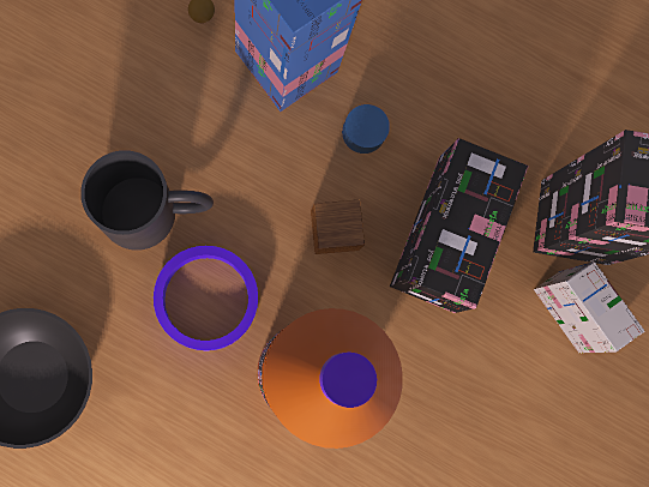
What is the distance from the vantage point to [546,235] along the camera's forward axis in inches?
31.03

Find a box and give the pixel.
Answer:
(629,199)

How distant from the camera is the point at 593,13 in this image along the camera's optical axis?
858mm

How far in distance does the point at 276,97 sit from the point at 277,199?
94mm

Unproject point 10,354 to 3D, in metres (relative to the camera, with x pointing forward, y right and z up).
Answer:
(0.755, -0.281, -0.099)

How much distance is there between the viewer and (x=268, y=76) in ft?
2.513

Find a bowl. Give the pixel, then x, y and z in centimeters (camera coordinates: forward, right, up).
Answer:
[22, 378], at (75.3, -26.9, -12.0)

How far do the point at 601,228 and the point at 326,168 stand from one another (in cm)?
25.5

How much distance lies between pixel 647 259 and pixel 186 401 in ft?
1.458

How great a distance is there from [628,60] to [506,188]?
0.217 m

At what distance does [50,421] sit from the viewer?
742 millimetres

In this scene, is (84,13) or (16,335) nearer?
(16,335)

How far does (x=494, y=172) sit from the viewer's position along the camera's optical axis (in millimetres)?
748

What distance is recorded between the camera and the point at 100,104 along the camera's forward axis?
31.41 inches

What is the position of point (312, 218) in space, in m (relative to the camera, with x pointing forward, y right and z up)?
(0.791, -0.011, 0.022)

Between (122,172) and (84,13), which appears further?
(84,13)

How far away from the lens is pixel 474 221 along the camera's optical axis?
2.430 feet

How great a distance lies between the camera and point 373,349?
526mm
